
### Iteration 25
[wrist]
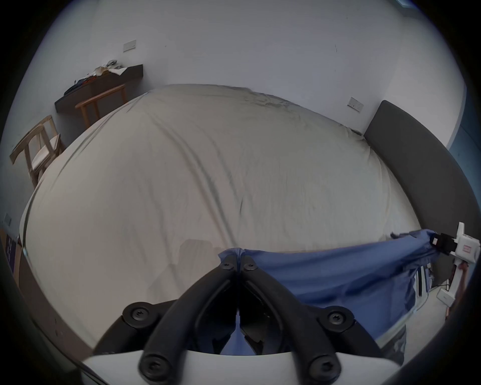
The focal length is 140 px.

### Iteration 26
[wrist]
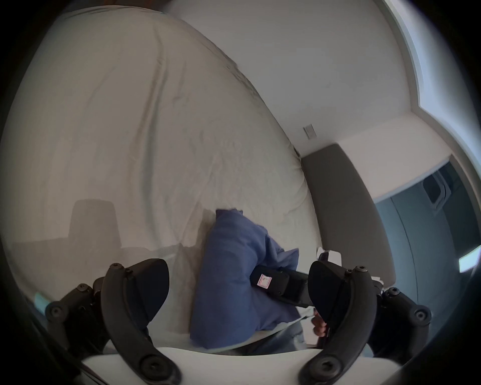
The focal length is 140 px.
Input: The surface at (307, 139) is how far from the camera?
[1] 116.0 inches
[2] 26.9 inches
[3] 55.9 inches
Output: [3] 55.9 inches
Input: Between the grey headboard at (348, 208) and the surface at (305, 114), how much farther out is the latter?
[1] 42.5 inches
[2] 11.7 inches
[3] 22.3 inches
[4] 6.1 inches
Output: [2] 11.7 inches
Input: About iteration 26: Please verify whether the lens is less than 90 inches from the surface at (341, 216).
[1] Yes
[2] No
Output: [1] Yes
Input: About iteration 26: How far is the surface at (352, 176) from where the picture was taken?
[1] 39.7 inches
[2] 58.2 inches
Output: [1] 39.7 inches
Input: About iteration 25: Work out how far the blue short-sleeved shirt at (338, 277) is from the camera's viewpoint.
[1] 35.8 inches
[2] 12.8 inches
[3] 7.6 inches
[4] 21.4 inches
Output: [3] 7.6 inches
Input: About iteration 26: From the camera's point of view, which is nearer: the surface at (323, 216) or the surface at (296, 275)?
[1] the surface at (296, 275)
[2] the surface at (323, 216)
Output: [1] the surface at (296, 275)
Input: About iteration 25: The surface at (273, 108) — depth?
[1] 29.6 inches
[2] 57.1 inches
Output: [1] 29.6 inches
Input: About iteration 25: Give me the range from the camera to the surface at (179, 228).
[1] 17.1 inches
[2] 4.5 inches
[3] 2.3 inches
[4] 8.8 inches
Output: [4] 8.8 inches
